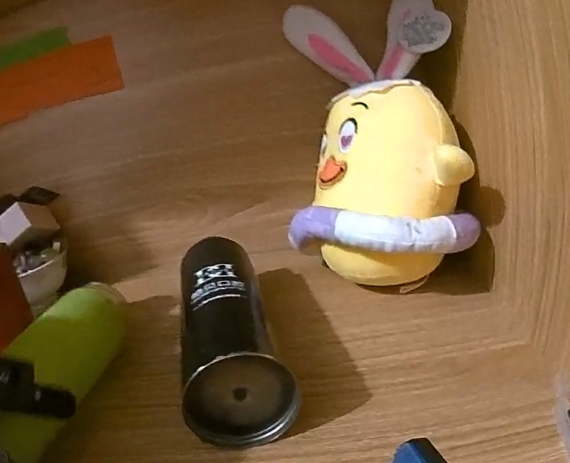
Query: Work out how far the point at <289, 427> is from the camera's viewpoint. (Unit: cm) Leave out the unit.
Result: 23.3
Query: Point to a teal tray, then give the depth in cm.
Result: Not visible.
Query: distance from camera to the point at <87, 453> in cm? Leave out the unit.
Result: 22.8
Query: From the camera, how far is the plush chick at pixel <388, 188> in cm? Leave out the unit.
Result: 33.3
